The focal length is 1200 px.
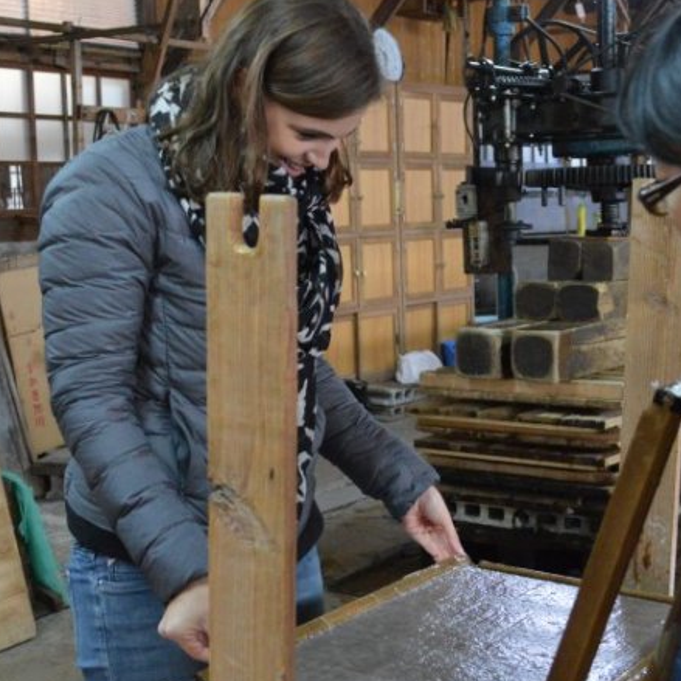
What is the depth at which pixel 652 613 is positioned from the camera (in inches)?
63.1

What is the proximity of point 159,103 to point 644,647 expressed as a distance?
0.95 m

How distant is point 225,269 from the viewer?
1009mm

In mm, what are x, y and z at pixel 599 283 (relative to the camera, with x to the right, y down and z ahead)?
(860, -191, 3949)

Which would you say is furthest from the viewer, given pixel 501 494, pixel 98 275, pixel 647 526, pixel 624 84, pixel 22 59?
pixel 22 59

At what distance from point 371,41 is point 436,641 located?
2.58 ft

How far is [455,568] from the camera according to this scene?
183cm

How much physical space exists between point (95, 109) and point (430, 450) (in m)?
2.82

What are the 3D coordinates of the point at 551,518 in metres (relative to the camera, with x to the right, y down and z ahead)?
(0.70, 0.59, 3.93)

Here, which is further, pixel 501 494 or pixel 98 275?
pixel 501 494

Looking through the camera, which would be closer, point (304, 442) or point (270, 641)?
point (270, 641)

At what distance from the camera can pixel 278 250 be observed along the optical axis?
3.21ft

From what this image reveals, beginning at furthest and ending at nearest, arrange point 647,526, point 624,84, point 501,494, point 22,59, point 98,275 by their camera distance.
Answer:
1. point 22,59
2. point 501,494
3. point 647,526
4. point 98,275
5. point 624,84

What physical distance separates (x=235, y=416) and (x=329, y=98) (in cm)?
63

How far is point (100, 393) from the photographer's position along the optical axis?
4.89 ft

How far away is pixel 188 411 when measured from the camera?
1.55 m

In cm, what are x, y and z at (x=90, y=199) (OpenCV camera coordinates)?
(-31, -17, 151)

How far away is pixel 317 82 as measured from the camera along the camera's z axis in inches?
59.4

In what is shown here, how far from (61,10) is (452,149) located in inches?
146

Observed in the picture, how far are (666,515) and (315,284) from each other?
2.08 feet

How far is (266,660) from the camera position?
102 centimetres

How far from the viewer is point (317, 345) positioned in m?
1.69

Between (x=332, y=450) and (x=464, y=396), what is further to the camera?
(x=464, y=396)
